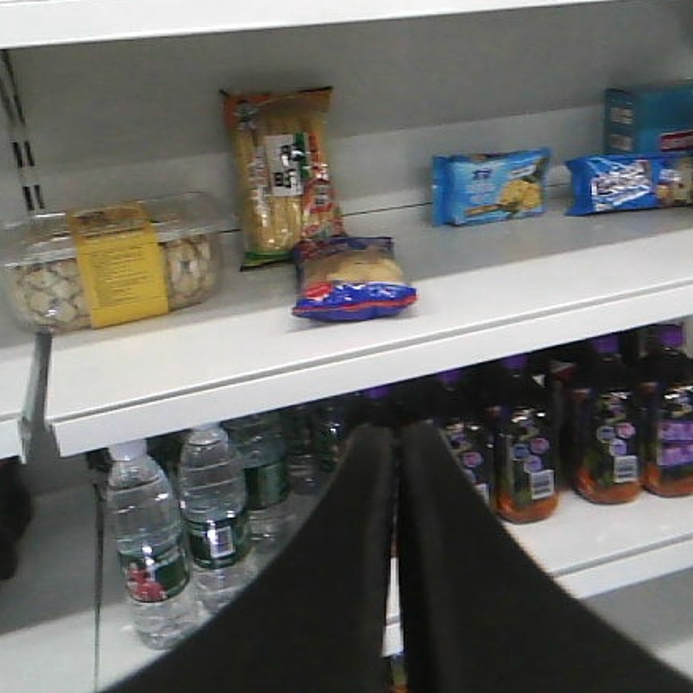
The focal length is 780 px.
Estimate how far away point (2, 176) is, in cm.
86.7
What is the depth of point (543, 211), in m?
1.035
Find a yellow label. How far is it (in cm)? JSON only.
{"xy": [119, 253], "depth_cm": 73.2}
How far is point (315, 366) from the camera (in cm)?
65.8
